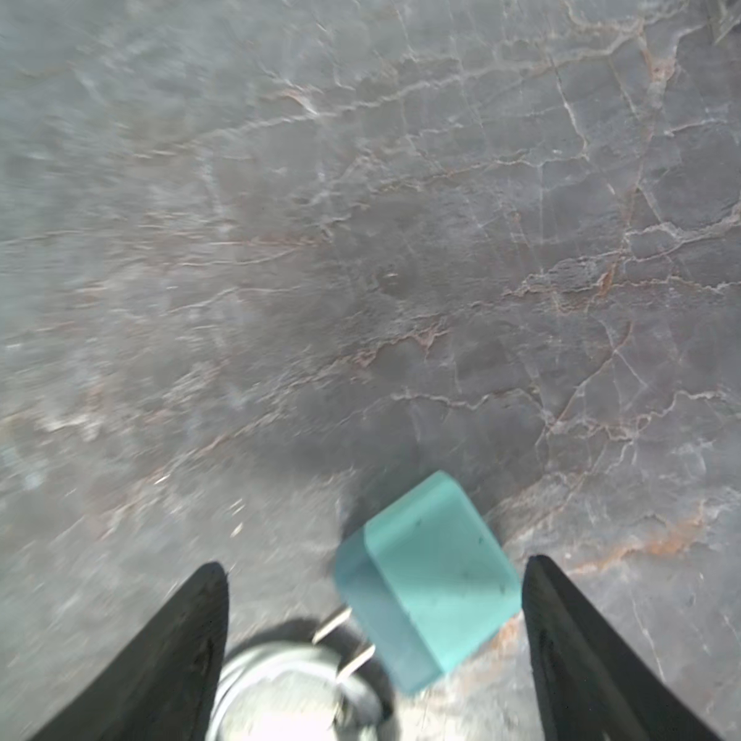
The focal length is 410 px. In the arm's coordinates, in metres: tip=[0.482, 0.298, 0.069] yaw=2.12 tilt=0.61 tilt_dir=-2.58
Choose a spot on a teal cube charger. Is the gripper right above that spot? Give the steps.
Teal cube charger: pixel (427, 582)
Going straight down, the gripper lands at: (374, 559)
Offset right in the picture ~ 0.015 m
Offset up in the picture ~ -0.006 m
Picture right, in the arm's axes = (cos(yaw), sin(yaw)) = (cos(2.12), sin(2.12)) = (-0.522, 0.853)
Picture up, in the arm's axes = (-sin(yaw), cos(yaw)) = (-0.853, -0.522)
Move = offset right * picture right + offset up * picture up = 0.015 * (-0.522, 0.853) + (-0.006) * (-0.853, -0.522) = (-0.003, 0.016) m
Target = tip + move = (0.482, 0.298) + (-0.003, 0.016) = (0.479, 0.314) m
Length of the move = sqrt((-0.003)**2 + 0.016**2) = 0.016 m
Lined up (within 0.02 m)? 0.016 < 0.02, so yes
